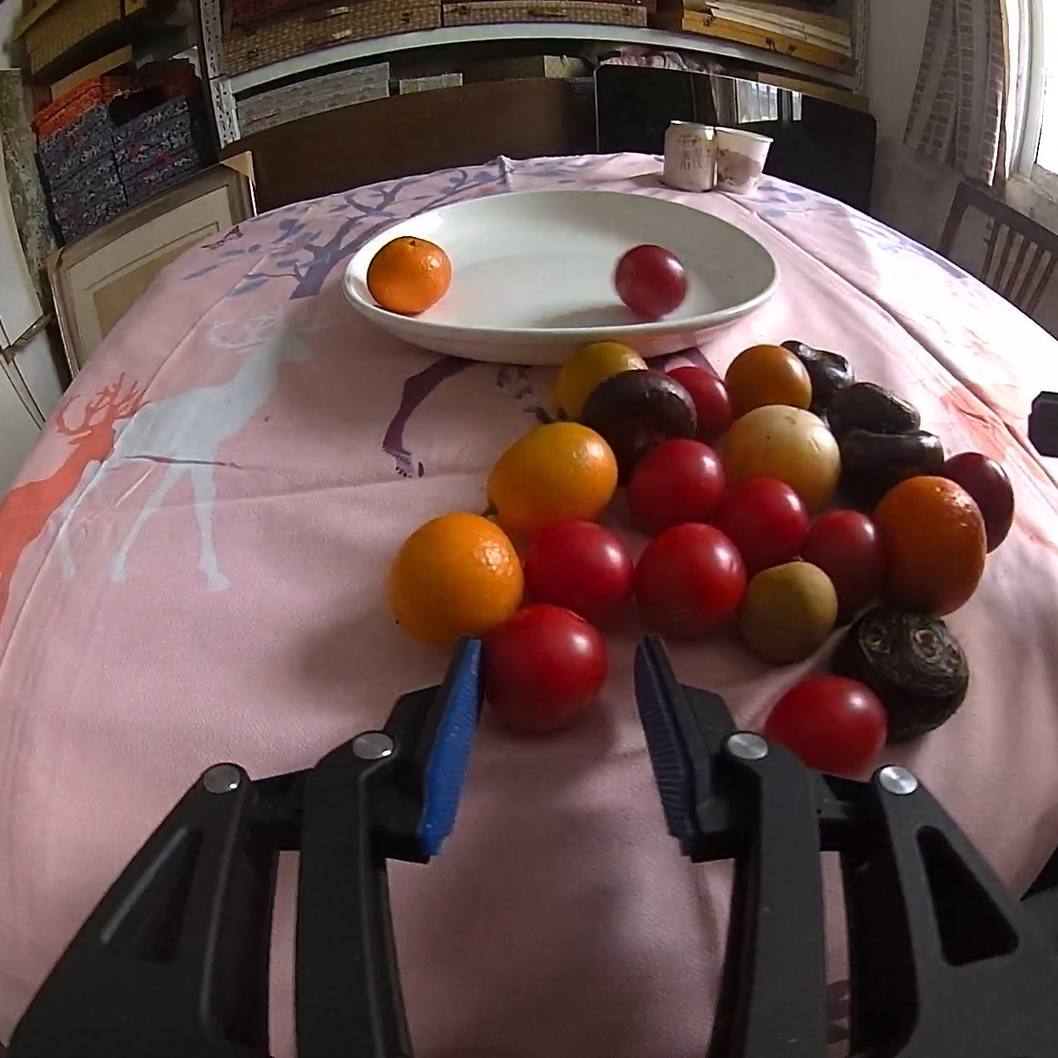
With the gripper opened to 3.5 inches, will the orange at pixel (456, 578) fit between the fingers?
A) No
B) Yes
B)
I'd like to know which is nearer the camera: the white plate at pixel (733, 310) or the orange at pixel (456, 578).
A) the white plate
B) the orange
B)
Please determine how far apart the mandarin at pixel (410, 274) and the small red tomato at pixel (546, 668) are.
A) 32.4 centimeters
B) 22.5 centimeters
B)
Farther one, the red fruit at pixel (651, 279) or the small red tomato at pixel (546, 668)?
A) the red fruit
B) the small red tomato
A)
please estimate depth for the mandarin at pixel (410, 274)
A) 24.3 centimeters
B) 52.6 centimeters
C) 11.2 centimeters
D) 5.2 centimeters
A)
